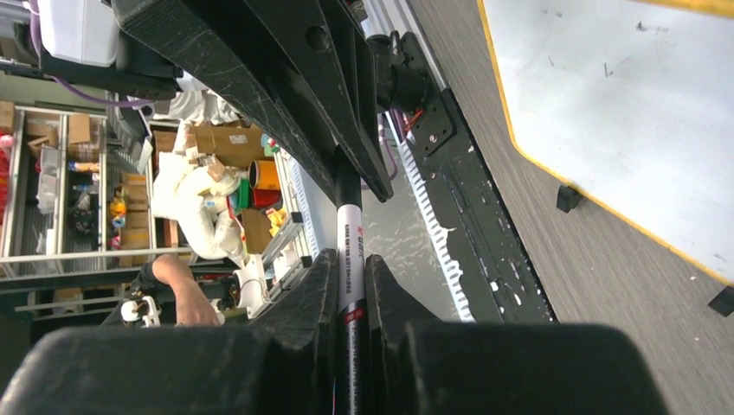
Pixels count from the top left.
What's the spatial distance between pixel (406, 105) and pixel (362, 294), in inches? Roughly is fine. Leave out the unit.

18

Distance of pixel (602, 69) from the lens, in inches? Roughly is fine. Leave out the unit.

9

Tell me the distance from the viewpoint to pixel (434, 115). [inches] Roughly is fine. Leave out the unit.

21

